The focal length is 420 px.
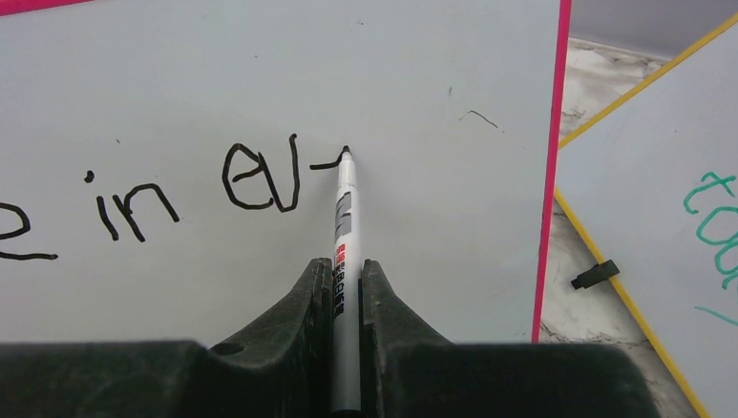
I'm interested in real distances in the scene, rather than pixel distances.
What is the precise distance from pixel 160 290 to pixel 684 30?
0.600 meters

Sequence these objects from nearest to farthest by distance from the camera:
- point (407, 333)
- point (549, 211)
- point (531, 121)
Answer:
point (407, 333) → point (531, 121) → point (549, 211)

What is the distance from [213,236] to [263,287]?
43 millimetres

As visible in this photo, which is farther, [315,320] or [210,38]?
[210,38]

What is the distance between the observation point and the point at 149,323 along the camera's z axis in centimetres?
22.6

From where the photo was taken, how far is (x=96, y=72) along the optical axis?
0.536 ft

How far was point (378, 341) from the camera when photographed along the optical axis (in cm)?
7.6

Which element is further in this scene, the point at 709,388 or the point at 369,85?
the point at 709,388

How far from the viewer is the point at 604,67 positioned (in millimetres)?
485

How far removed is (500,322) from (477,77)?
0.564 feet

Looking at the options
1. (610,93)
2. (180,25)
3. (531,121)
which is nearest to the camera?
(180,25)

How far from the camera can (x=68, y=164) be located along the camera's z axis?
178mm

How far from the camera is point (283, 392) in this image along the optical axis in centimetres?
5.3

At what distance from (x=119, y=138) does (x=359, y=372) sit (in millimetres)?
147

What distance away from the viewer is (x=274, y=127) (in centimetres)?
18.9

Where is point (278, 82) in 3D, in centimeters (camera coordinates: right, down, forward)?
(-4.0, -5.5, 18.0)

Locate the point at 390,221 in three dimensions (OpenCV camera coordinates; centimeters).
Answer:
(1.2, 0.7, 22.7)

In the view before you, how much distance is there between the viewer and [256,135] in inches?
7.44

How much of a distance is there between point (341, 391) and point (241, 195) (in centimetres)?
12.7

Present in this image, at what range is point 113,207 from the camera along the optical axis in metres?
0.191

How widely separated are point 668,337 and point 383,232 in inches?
10.46

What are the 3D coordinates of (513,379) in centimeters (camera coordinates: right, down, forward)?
(1.1, 1.3, 3.1)

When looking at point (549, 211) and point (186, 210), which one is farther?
point (549, 211)
